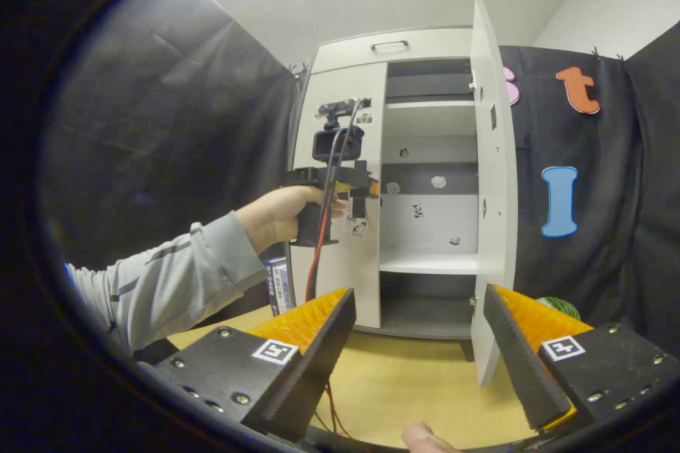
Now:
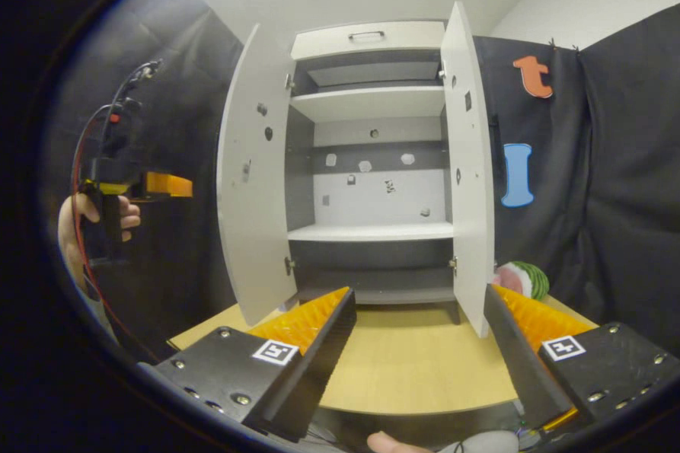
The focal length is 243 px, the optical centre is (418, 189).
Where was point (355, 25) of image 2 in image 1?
[381, 34]
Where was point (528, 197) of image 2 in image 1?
[570, 226]
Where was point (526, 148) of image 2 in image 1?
[571, 172]
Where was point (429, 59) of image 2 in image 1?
[460, 71]
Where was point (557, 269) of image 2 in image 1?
[592, 304]
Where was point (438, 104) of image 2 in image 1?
[470, 121]
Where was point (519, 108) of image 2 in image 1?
[564, 126]
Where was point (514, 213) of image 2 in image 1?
[554, 243]
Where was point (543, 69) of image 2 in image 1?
[588, 82]
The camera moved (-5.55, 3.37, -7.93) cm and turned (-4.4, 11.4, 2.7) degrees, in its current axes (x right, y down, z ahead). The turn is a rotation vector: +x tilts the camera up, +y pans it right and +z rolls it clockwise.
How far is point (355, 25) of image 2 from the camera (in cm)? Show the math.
In image 1: (381, 34)
Lens distortion: too large to triangulate
Estimated depth ≈ 59.8 cm
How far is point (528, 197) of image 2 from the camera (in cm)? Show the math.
In image 1: (570, 226)
Lens distortion: too large to triangulate
Estimated depth ≈ 99.9 cm
